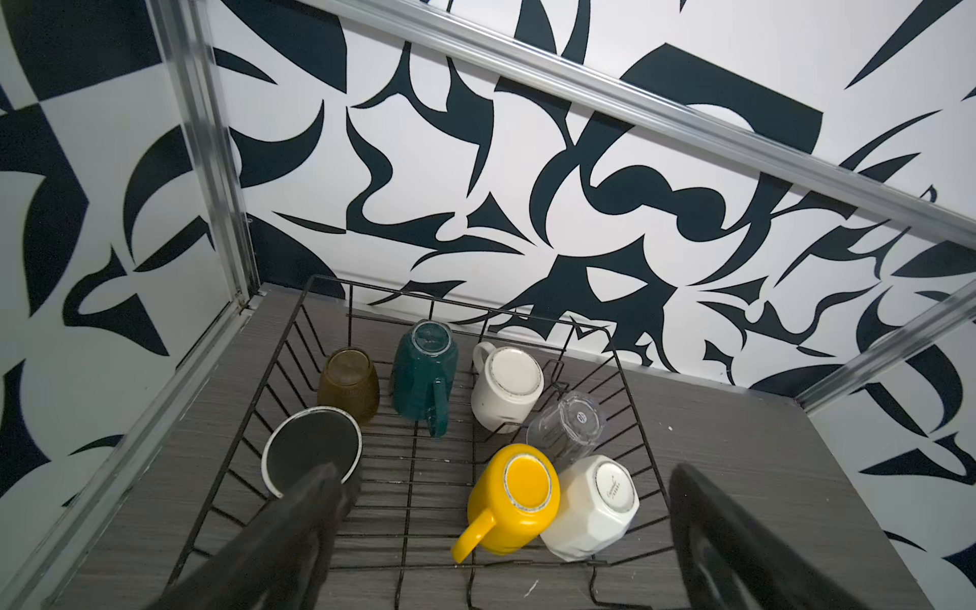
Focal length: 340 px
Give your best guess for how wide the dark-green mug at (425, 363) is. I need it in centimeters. 7.5 cm
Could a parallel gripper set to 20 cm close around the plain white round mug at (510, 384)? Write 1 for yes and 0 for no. 1
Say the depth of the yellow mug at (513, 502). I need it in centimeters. 31.9 cm
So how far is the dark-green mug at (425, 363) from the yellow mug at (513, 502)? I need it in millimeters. 162 mm
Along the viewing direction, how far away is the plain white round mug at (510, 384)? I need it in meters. 0.431 m
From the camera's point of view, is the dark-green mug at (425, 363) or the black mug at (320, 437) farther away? the dark-green mug
